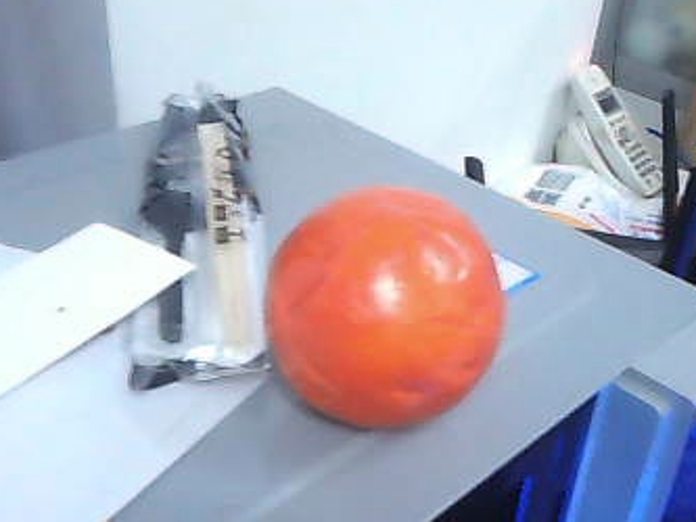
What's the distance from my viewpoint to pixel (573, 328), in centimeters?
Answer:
37 cm
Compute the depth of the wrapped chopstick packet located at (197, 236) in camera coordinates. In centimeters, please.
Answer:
39 cm
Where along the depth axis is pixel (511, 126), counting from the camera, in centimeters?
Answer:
99 cm
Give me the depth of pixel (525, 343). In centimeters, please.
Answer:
36 cm
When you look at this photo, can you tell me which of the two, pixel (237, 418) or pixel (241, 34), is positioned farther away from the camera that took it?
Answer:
Pixel (241, 34)
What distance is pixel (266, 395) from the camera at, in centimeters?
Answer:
32 cm
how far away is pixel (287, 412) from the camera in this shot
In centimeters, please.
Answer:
32 cm
